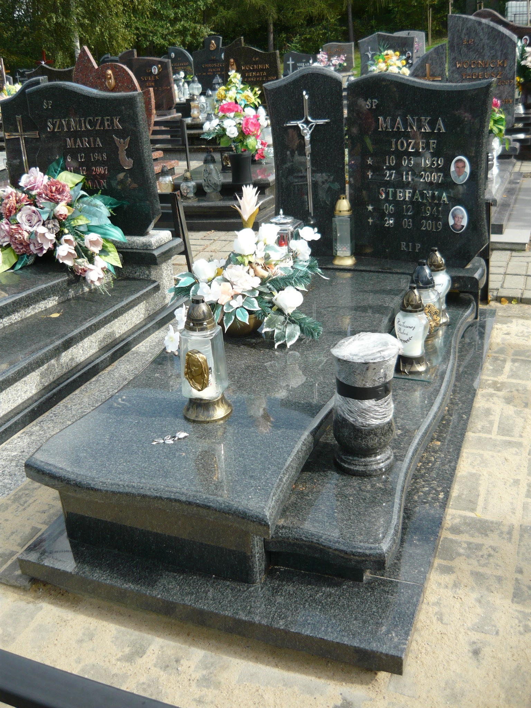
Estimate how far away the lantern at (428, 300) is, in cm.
259.0
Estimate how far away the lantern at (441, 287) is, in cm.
271.1
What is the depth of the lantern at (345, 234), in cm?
315.2
